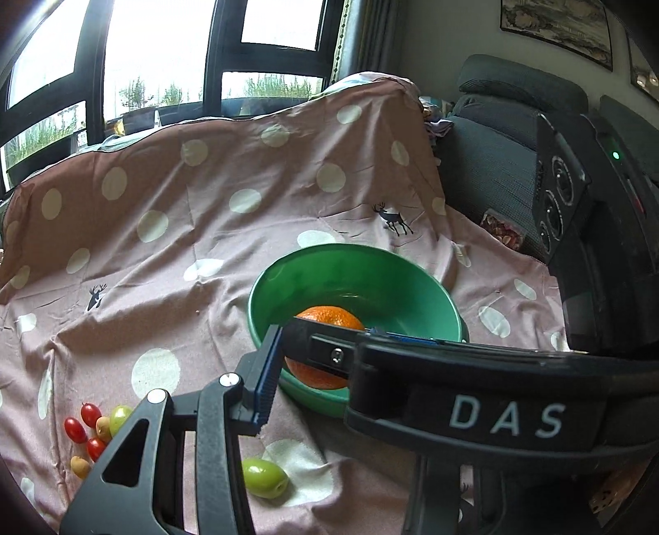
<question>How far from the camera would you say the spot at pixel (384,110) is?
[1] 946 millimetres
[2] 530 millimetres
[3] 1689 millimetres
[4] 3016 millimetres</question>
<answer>[2] 530 millimetres</answer>
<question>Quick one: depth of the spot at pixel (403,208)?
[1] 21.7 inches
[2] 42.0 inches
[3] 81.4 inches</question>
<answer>[1] 21.7 inches</answer>
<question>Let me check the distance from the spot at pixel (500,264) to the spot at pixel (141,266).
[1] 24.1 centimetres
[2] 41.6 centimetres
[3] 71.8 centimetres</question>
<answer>[3] 71.8 centimetres</answer>
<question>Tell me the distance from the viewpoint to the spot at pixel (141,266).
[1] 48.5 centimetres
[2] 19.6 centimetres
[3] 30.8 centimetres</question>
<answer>[3] 30.8 centimetres</answer>
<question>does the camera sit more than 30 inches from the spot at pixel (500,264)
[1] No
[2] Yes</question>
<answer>[1] No</answer>
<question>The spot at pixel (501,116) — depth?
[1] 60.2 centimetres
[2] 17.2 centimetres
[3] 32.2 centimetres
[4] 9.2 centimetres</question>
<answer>[1] 60.2 centimetres</answer>
